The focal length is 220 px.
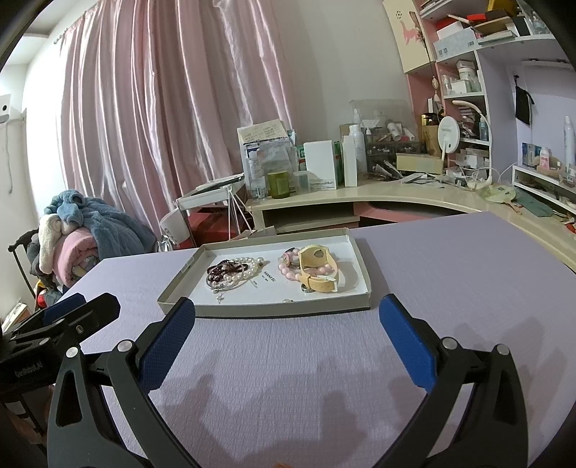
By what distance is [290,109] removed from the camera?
918 mm

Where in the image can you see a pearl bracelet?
(248, 268)

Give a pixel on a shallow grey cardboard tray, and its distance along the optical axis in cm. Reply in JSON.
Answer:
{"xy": [273, 309], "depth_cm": 25.3}

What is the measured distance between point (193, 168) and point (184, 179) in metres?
0.08

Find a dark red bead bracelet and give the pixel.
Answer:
(221, 269)

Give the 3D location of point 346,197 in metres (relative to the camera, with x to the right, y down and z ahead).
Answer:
(0.199, -0.125, 0.731)

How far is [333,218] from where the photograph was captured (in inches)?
31.50

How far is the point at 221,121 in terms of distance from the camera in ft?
3.23

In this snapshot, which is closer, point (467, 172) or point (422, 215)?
point (422, 215)

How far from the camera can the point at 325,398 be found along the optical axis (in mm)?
155

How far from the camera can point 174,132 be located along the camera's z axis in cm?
94.4

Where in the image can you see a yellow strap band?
[318, 268]

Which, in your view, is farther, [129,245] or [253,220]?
[129,245]

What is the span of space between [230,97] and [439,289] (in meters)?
1.17

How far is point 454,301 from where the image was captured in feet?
0.71

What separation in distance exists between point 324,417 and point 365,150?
3.310 ft

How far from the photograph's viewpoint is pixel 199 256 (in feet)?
1.39

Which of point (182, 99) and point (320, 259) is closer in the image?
point (320, 259)

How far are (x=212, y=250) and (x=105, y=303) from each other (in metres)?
0.35

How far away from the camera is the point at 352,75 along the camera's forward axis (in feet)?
2.98

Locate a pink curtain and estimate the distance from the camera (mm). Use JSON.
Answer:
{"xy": [161, 108], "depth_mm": 874}

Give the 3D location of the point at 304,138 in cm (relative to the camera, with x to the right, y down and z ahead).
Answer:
(8.4, -48.6, 105.4)

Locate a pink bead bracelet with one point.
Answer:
(286, 268)
